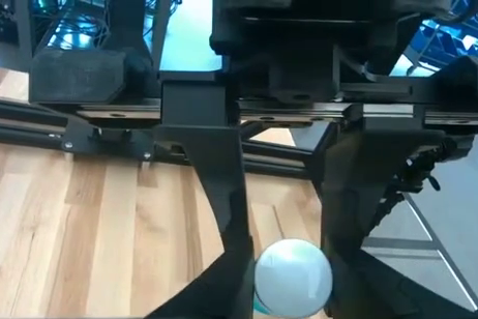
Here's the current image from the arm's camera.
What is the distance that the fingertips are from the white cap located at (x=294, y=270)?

20mm

